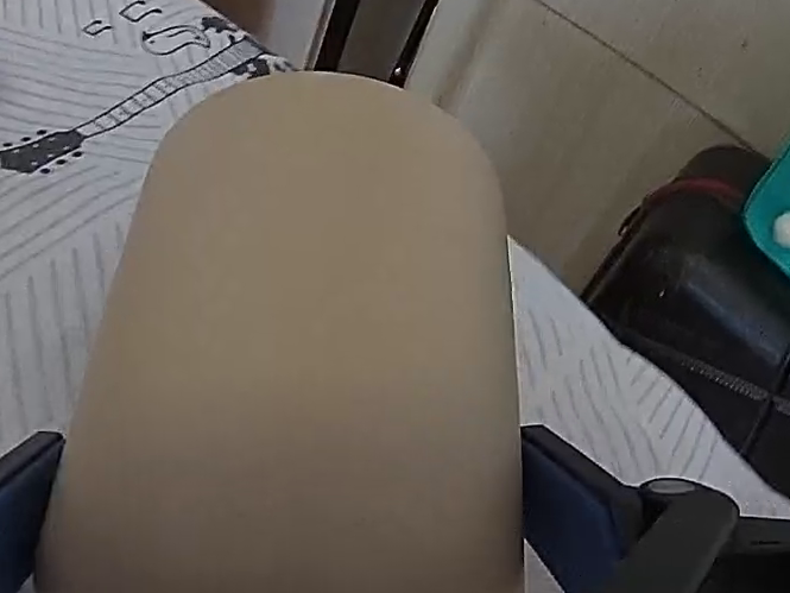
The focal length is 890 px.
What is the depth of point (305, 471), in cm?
10.2
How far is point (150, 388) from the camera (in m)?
0.113
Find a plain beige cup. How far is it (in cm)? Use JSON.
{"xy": [301, 357], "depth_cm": 11.2}
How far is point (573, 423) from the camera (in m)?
0.214
